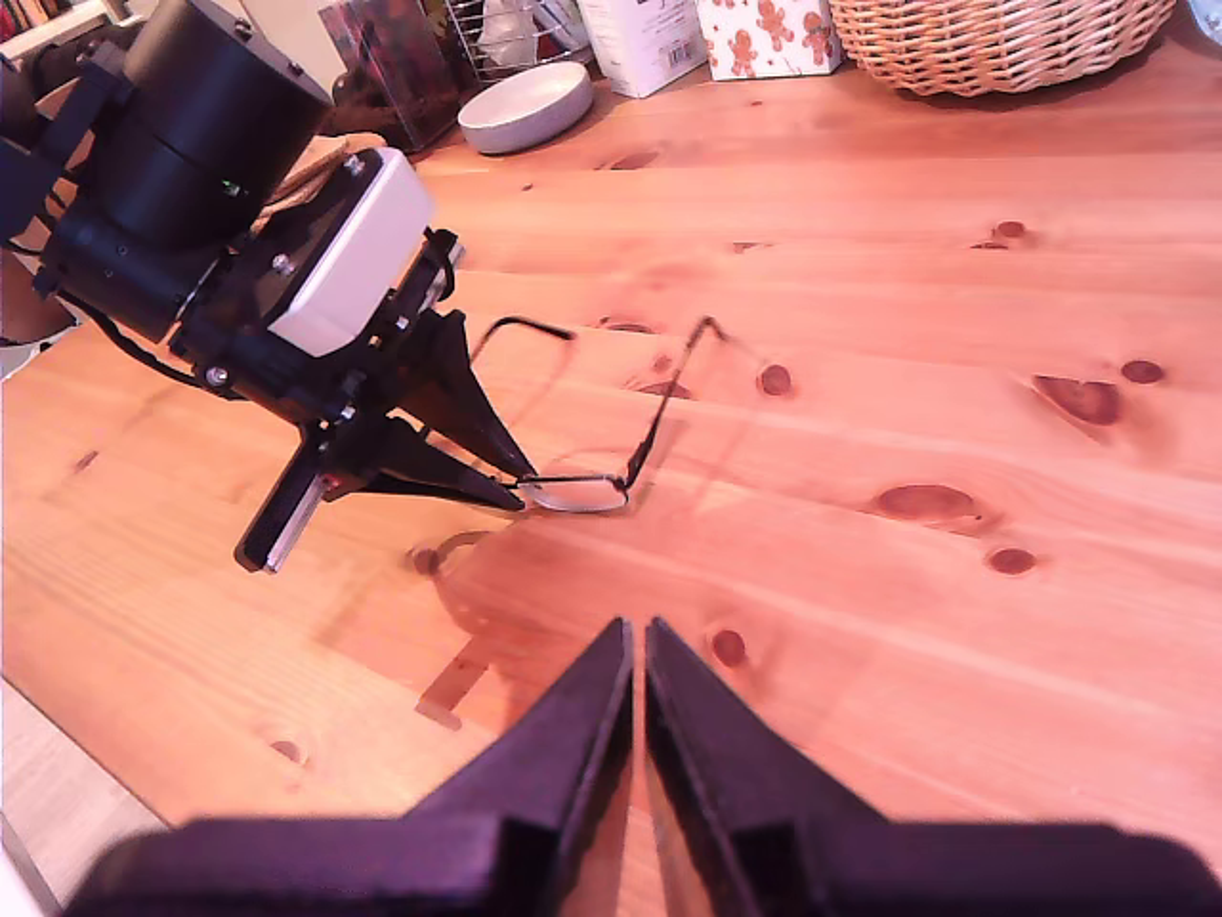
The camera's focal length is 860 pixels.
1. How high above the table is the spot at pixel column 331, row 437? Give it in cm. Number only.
9.4
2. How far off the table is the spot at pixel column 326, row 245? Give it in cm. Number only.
16.7
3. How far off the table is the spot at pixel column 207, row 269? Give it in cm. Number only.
16.5
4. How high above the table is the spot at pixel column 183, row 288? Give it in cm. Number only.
16.4
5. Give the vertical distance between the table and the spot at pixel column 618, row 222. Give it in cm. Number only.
0.0
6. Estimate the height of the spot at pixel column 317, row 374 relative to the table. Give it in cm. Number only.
11.7
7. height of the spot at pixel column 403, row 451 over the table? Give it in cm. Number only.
7.5
